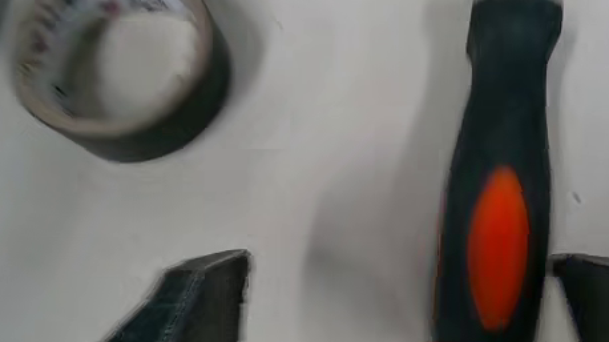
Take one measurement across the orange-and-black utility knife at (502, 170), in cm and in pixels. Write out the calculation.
Actual size ≈ 2.2 cm
Endpoints: (451, 166), (550, 175)
Apparent size = √((550 − 451)² + (175 − 166)²) = 99 px
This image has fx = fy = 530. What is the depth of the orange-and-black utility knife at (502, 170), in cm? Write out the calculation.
Depth = focal length × actual size ÷ apparent size = 530 × 2.2 ÷ 99 = 11.8 cm
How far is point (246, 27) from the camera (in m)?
0.138
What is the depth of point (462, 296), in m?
0.113
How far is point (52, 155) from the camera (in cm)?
13.5
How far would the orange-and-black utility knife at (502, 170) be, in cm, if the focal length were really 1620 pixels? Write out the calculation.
Depth = focal length × actual size ÷ apparent size = 1620 × 2.2 ÷ 99 = 36.0 cm
